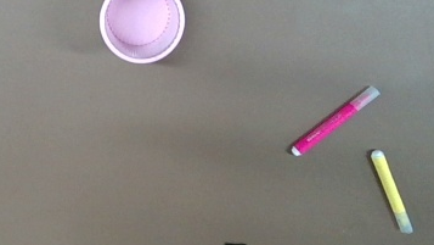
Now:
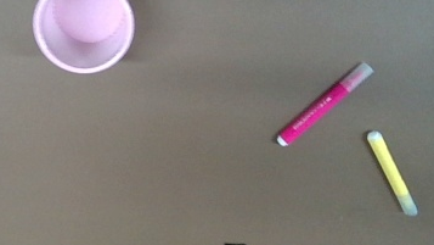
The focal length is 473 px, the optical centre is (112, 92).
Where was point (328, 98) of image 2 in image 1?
[339, 115]
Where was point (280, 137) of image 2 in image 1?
[294, 147]
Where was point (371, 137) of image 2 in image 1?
[374, 155]
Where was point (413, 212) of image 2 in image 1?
[409, 230]
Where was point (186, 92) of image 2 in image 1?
[214, 98]
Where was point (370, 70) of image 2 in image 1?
[377, 92]
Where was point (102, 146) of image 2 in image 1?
[133, 142]
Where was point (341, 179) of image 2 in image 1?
[345, 193]
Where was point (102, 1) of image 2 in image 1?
[150, 9]
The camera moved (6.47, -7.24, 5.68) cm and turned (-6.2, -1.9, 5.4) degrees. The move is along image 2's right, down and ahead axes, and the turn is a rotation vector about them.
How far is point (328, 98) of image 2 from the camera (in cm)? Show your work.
Same point in image 1: (339, 115)
Lens distortion: small
Corrected for the turn = (339, 115) rotated by (6.2, 1.9, -5.4) degrees = (358, 41)
Parallax in y = 41 − 98 = -57 px
Pixels from centre = 41 − 92 = -51 px
Depth = (focal length × move down − pixels from centre × move ahead) / parallax = (473 × (-7.24) − (-51) × 5.68) / (-57) = (-3424.52 − (-289.68)) / (-57) = -3134.84 / (-57) = 55.0 cm
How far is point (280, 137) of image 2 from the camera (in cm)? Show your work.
Same point in image 1: (294, 147)
Lens distortion: small
Corrected for the turn = (294, 147) rotated by (6.2, 1.9, -5.4) degrees = (313, 78)
Parallax in y = 78 − 137 = -59 px
Pixels from centre = 78 − 92 = -14 px
Depth = (focal length × move down − pixels from centre × move ahead) / parallax = (473 × (-7.24) − (-14) × 5.68) / (-59) = (-3424.52 − (-79.52)) / (-59) = -3345 / (-59) = 56.7 cm
